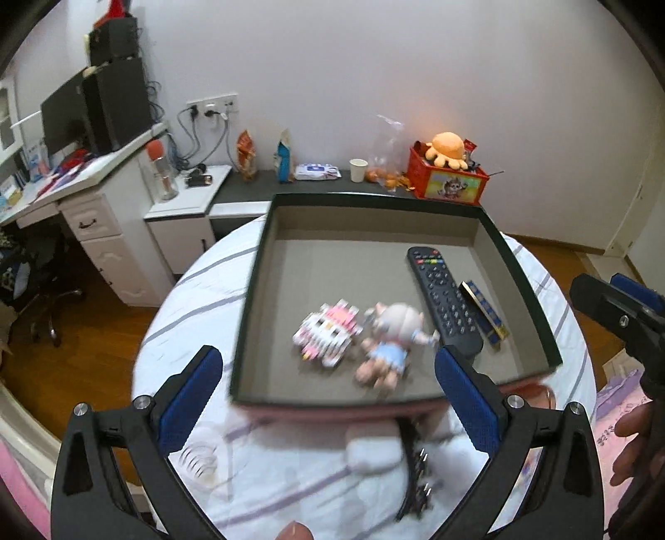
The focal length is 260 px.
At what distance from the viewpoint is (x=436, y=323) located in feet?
0.735

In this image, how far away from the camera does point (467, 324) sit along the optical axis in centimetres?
21.7

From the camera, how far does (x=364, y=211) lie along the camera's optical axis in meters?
0.304

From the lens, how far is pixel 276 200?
291mm

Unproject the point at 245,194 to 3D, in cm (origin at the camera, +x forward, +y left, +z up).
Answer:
(96.5, 32.8, 32.0)

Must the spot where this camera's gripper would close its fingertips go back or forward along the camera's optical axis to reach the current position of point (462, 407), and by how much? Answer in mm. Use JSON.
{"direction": "back", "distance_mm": 54}

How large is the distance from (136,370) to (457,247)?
416mm

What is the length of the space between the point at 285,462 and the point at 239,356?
0.092 metres

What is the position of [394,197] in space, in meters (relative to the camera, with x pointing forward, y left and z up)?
(0.295, -0.083, 0.093)

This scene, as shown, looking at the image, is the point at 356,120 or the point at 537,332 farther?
the point at 356,120

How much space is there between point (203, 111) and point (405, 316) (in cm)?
117.0

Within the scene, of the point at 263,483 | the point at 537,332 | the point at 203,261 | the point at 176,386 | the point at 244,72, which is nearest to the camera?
the point at 176,386

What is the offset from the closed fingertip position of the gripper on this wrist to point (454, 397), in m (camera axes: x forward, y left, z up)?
(-0.046, -0.051, -0.015)

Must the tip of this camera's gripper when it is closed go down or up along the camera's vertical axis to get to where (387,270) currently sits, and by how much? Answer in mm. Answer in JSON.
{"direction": "up", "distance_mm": 38}

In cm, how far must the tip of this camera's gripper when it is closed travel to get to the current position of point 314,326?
7.6

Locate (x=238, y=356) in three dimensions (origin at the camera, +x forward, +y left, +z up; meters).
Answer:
(0.168, 0.062, -0.059)

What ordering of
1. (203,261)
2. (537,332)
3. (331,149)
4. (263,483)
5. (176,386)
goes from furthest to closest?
(331,149) → (203,261) → (537,332) → (263,483) → (176,386)

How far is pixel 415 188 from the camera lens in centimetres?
102.8

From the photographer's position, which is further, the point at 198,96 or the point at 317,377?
the point at 198,96

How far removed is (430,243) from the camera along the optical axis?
0.320 m

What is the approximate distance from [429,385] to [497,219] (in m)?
1.580

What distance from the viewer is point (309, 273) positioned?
0.917 feet

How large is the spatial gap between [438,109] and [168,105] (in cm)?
122.7

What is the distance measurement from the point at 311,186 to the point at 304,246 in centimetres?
76.9

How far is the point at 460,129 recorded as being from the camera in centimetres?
94.4

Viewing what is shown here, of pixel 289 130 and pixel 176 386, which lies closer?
pixel 176 386

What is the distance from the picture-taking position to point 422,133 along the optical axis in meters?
0.980
